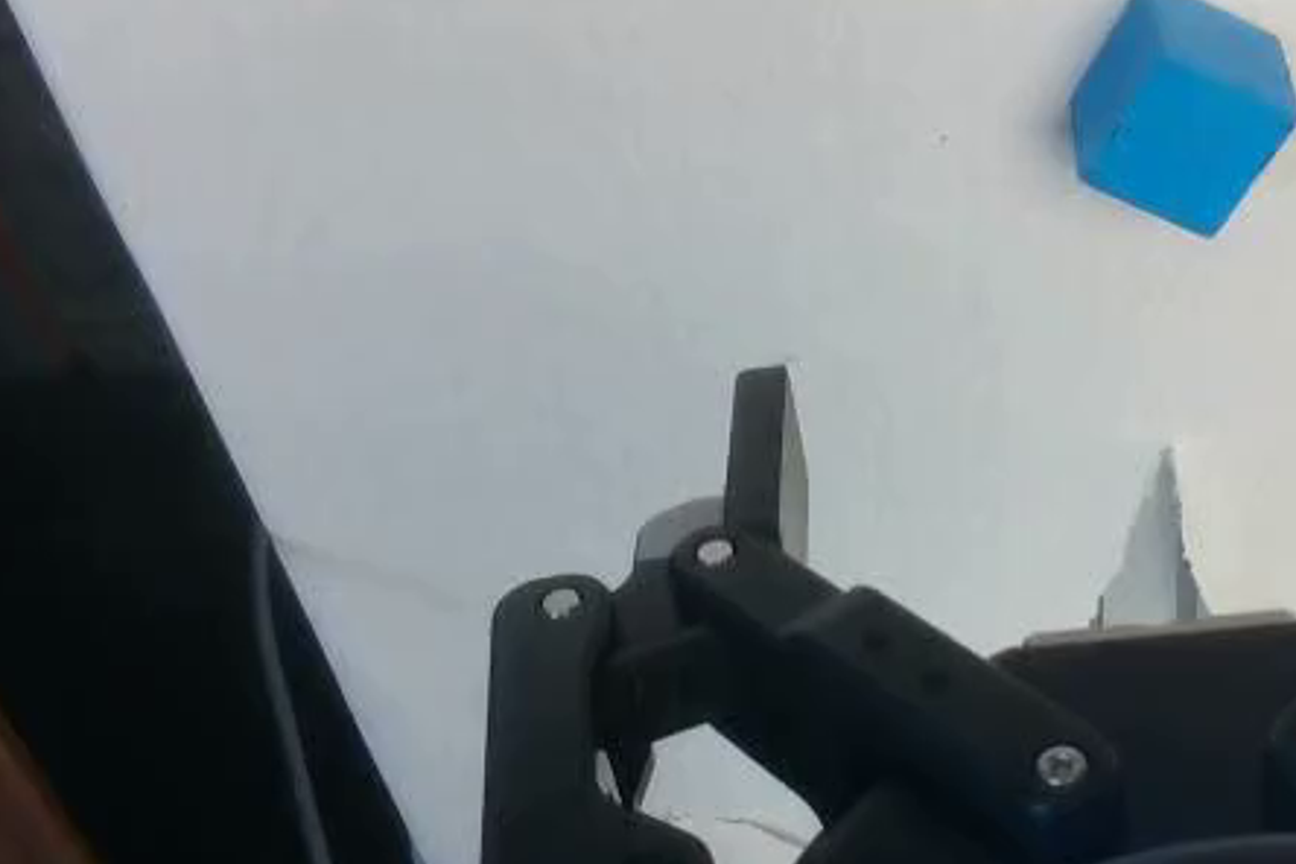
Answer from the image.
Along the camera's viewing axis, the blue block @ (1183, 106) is 52.5 cm out.
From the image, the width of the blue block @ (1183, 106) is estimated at 6.5 cm.
